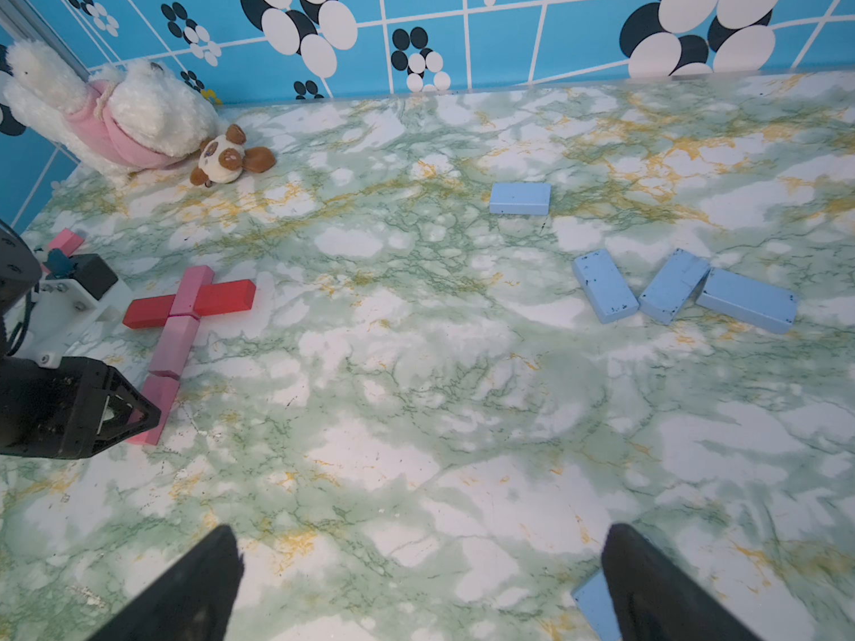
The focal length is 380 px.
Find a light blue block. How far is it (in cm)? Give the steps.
Pixel: (758, 303)
Edge pixels: (742, 320), (755, 280)
Apparent span = sqrt((755 - 742)^2 + (320 - 280)^2) = 42 px
Real span: about 3.3 cm
Distance = focal length * real span / apparent span = 380 * 3.3 / 42 = 29.9 cm
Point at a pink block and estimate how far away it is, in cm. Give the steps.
Pixel: (181, 327)
Edge pixels: (163, 376), (185, 316)
Apparent span = sqrt((185 - 163)^2 + (376 - 316)^2) = 64 px
Real span: about 6.3 cm
Distance = focal length * real span / apparent span = 380 * 6.3 / 64 = 37.4 cm
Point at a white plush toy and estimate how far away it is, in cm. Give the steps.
Pixel: (132, 121)
Edge pixels: (72, 151), (132, 62)
Apparent span = sqrt((132 - 72)^2 + (151 - 62)^2) = 107 px
Real span: about 14.0 cm
Distance = focal length * real span / apparent span = 380 * 14.0 / 107 = 49.7 cm
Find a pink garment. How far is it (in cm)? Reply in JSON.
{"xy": [98, 131], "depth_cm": 47.9}
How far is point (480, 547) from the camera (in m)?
0.267
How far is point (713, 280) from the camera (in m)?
0.310
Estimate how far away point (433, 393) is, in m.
0.325
